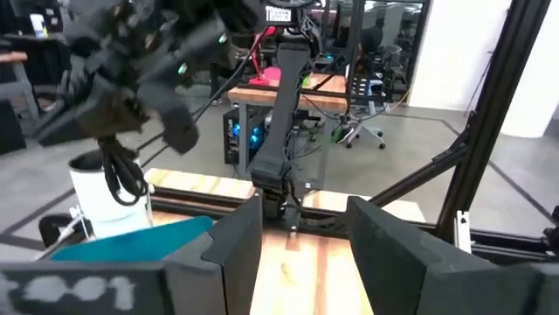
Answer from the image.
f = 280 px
hey which is further back, the point at (417, 232) or the point at (324, 101)
Use a full sentence.
=> Of the point at (417, 232) and the point at (324, 101), the one with the larger depth is the point at (324, 101).
hey which is further back, the point at (216, 24) or the point at (303, 38)
Use a full sentence.
=> Of the point at (216, 24) and the point at (303, 38), the one with the larger depth is the point at (303, 38).
hey which is further back, the point at (268, 234) or the point at (226, 38)
Use a full sentence.
=> Of the point at (268, 234) and the point at (226, 38), the one with the larger depth is the point at (268, 234).
From where this photo was taken, how far away is the point at (492, 114) (meters)? Use a full sentence.
=> The point at (492, 114) is at a depth of 0.458 m.
